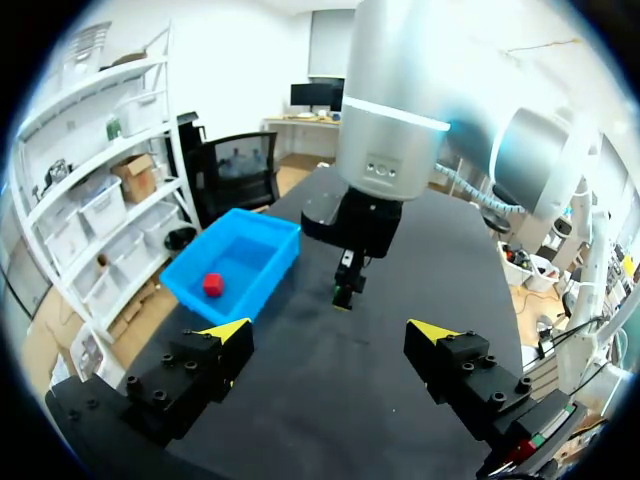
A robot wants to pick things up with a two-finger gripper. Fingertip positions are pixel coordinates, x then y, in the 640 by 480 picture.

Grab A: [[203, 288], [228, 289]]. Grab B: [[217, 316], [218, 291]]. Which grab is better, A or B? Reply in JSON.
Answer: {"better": "A", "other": "finger_hits_object"}

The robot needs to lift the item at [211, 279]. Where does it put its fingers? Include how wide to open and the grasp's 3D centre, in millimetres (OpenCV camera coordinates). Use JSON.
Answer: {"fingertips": [[200, 294], [230, 282]], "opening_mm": 63, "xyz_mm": [-205, 79, 337]}

